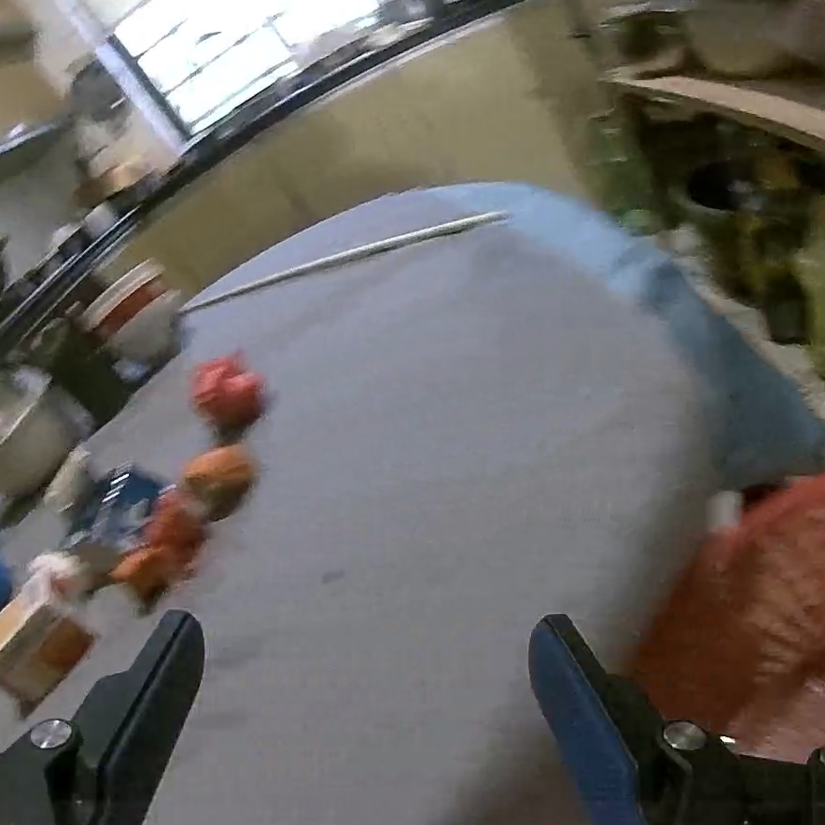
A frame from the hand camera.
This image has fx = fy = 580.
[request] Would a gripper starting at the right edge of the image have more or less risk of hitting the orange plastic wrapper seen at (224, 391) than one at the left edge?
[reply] Less
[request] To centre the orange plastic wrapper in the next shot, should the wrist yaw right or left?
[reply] Left
